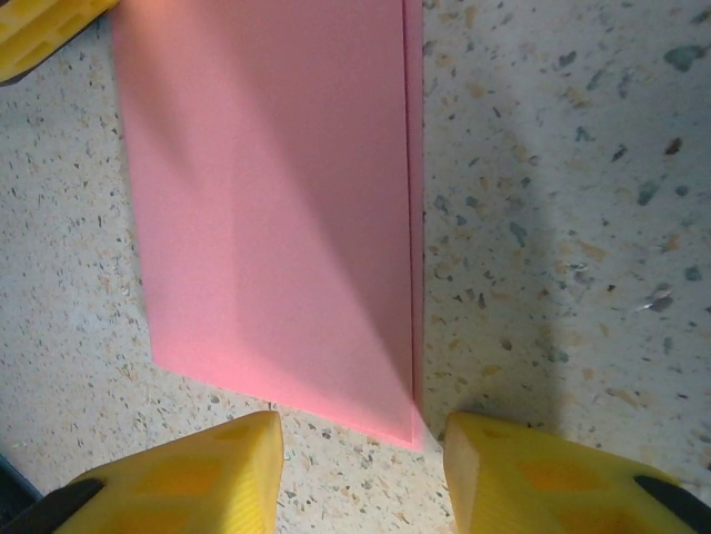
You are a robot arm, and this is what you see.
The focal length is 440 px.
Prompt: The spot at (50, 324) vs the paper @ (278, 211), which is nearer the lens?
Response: The paper @ (278, 211), it seems.

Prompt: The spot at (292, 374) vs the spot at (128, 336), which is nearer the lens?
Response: The spot at (292, 374), it seems.

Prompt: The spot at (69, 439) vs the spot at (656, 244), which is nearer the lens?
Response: The spot at (656, 244), it seems.

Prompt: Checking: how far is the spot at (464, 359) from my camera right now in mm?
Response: 87 mm or so.

